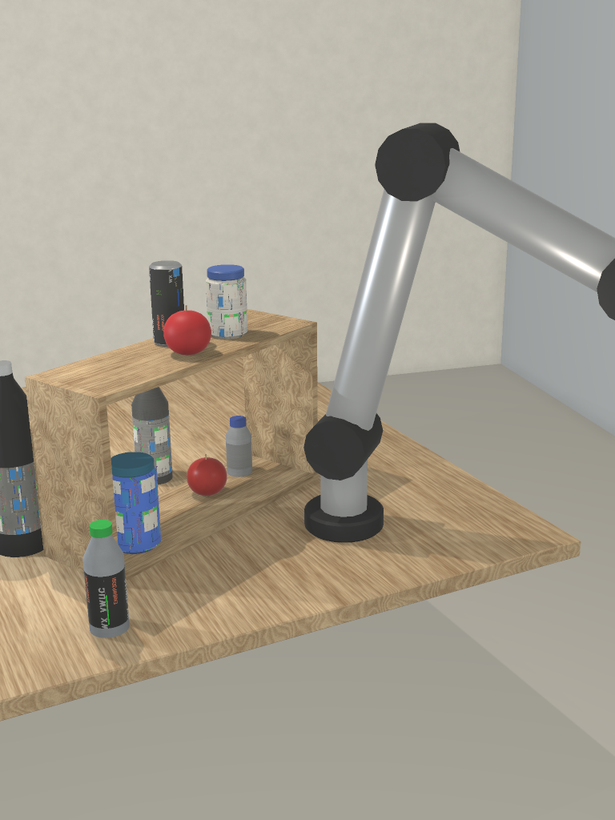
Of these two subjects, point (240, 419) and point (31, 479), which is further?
point (240, 419)

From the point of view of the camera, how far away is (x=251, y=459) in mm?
1906

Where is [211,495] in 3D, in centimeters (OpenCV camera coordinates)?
(-16.9, 15.1, 181.7)

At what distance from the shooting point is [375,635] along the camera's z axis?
3049mm

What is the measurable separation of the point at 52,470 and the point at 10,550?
0.17m

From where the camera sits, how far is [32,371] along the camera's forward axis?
4.85 meters

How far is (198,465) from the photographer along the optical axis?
179.9 cm

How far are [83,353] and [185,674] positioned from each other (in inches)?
93.15

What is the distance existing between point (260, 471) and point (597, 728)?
1.29 meters

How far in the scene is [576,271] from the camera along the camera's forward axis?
1.46 meters

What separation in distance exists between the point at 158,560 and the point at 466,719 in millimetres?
1358

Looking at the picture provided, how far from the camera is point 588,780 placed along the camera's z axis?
244.9cm

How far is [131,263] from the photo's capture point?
4.81m

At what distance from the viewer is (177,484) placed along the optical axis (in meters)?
1.91

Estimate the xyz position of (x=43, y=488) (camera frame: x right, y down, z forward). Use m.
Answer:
(-0.409, 0.121, 1.596)

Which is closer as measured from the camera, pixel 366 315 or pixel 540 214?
pixel 540 214

